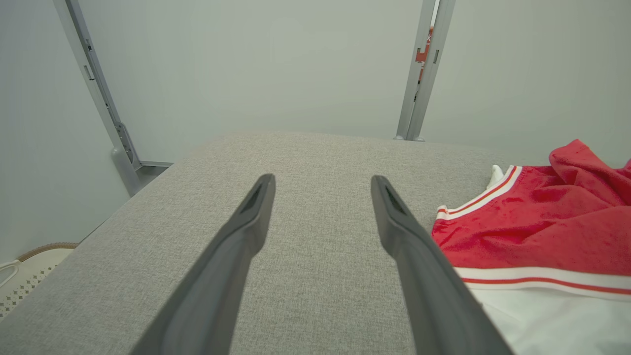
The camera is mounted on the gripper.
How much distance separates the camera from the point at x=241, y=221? 7.9 cm
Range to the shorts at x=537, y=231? 20.0 cm
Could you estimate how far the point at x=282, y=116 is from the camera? 79.5 cm
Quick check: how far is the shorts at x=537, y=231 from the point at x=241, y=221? 25.1 cm
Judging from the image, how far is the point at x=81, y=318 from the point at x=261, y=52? 69.2 cm
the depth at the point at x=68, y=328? 17.7 cm
